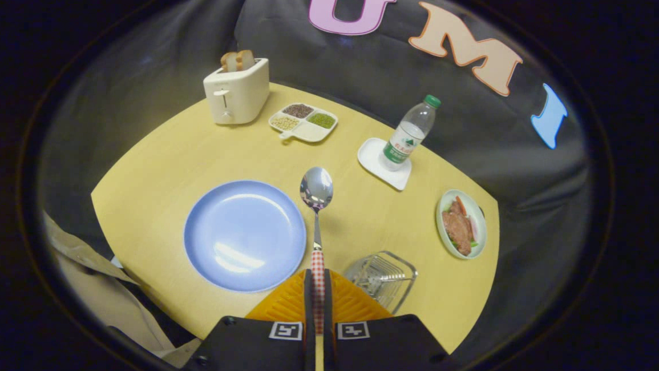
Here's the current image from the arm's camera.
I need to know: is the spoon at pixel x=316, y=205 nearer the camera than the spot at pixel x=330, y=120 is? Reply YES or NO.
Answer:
YES.
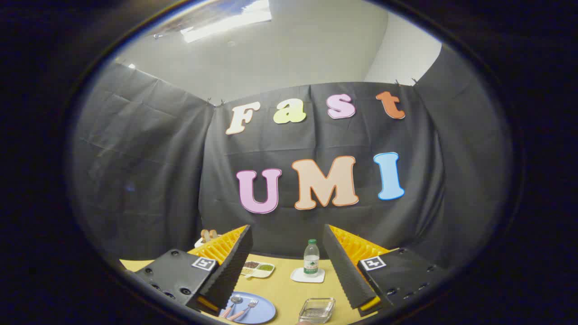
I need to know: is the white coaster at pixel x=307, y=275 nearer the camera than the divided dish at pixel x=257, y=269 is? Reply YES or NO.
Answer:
YES.
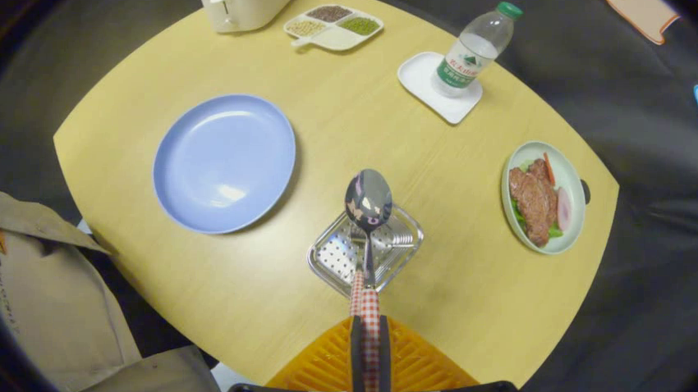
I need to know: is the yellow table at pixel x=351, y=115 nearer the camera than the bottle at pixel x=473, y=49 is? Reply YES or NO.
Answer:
NO.
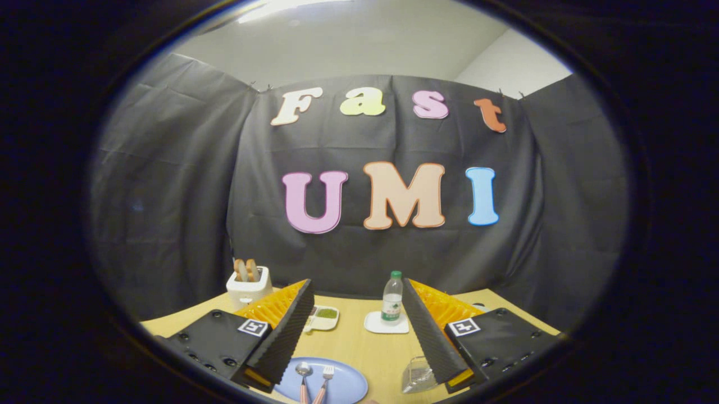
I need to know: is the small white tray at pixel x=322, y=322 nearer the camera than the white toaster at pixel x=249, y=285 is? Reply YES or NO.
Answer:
NO.
